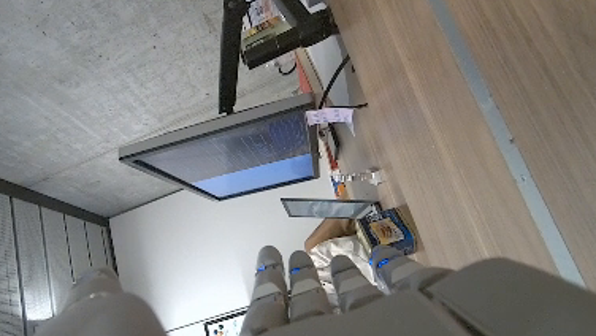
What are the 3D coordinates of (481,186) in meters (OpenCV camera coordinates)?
(0.149, 0.018, 0.333)

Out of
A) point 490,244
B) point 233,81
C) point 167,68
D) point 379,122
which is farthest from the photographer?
point 167,68

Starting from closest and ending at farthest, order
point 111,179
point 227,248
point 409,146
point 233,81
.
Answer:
point 409,146 < point 233,81 < point 111,179 < point 227,248

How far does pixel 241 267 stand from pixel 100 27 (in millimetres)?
1533

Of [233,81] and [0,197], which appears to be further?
[0,197]

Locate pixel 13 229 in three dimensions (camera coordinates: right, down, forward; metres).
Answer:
(-1.444, 0.270, 1.524)

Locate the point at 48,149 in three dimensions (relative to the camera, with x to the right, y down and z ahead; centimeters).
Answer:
(-119.7, -9.1, 152.1)

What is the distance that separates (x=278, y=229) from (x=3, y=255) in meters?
1.555

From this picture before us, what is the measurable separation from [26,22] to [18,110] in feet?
1.376

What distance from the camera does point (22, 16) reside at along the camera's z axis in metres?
0.995

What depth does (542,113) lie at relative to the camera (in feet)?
0.806

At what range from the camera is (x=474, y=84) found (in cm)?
30.7

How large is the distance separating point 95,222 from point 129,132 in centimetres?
97.1

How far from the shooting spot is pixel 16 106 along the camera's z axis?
1.247 metres

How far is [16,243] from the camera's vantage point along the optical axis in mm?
1511

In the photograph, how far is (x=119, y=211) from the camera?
2395 mm

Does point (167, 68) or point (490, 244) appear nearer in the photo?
point (490, 244)

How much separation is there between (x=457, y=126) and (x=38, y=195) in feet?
7.172

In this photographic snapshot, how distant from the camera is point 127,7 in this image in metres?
1.132

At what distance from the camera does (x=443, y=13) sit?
12.74 inches

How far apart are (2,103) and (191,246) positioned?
138.3 cm

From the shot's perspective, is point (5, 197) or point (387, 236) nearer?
point (387, 236)

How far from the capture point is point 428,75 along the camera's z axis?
37.3 centimetres
